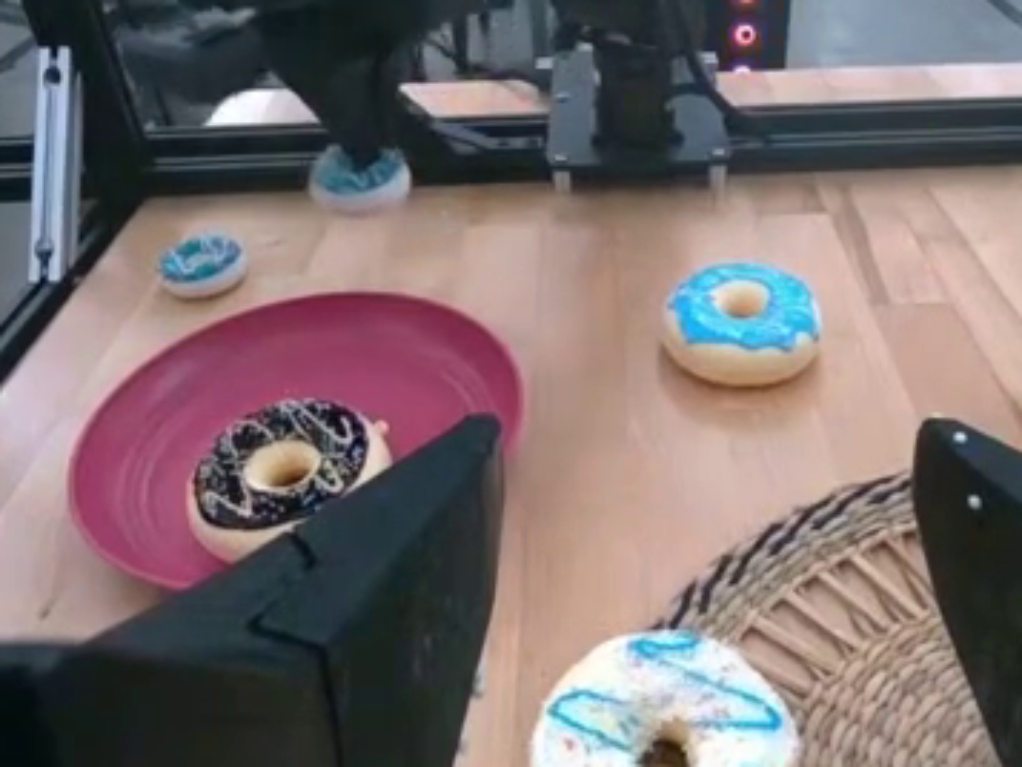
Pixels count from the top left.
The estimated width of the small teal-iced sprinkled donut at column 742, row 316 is 79 millimeters.
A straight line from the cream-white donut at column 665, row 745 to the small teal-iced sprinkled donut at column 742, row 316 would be 244 millimeters long.
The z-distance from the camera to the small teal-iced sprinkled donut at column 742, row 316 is 488 millimeters.
